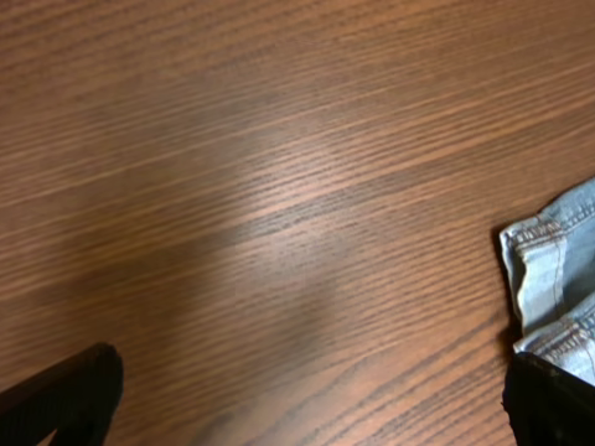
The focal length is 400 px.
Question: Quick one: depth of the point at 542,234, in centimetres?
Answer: 23.0

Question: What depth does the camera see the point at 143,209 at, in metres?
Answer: 0.208

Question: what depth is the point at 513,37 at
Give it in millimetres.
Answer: 238

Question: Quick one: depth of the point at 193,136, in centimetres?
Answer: 21.2

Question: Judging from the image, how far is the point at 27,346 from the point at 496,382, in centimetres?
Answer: 25.6

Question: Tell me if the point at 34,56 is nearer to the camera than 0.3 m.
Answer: yes

